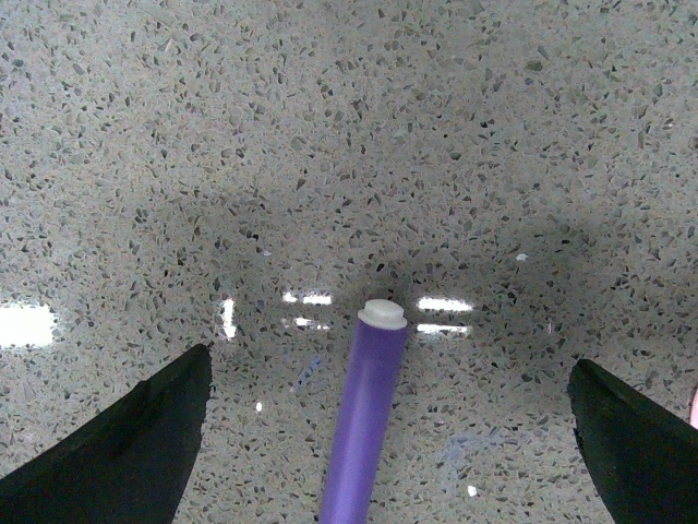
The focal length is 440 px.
**Calculate the distance from the surface at 256,401 to the surface at 671,245. A rough figure will do. Answer in a sentence.**
It comes to 5 in.

**From this vantage point, how far off is the purple pen located at 365,415? A rough figure will do. Tell me briefly.**
Looks like 5 in.

**How far off is the surface at 671,245 from whoever took this picture? A rough figure will do. Answer in a sentence.**
Its depth is about 5 in.

